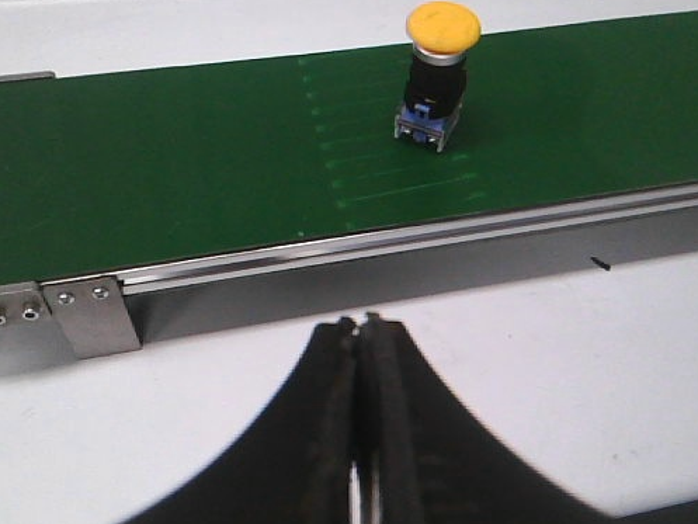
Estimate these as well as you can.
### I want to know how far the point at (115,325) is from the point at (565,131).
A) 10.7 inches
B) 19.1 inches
A) 10.7 inches

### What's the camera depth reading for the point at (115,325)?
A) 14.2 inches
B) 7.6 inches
A) 14.2 inches

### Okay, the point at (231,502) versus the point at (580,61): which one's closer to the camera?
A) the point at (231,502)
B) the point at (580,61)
A) the point at (231,502)

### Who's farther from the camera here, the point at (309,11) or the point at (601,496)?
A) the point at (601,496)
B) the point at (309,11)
B) the point at (309,11)

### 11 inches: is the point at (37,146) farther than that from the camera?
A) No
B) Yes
B) Yes

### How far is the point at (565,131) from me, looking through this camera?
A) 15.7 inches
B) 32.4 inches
A) 15.7 inches

